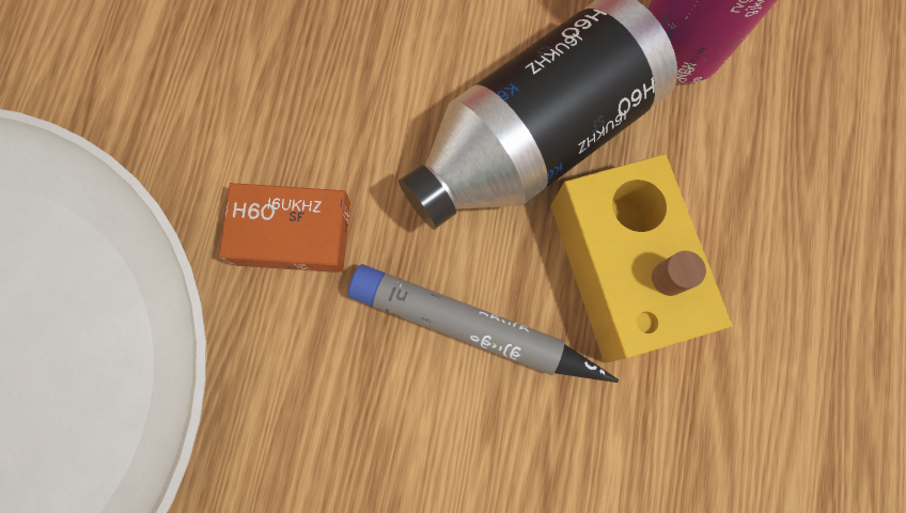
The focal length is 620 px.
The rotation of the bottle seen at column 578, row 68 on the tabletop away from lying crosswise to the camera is 38°.
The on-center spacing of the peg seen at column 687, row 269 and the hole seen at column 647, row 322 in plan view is 24mm.
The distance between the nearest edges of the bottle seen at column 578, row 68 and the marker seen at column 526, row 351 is 29mm.
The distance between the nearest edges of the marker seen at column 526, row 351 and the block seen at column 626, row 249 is 4mm.
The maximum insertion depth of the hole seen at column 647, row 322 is 5mm.
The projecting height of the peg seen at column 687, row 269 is 21mm.
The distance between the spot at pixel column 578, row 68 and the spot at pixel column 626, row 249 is 87mm.
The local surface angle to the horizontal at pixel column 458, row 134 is 40°.
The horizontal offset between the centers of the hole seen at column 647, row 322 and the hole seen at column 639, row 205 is 56mm.
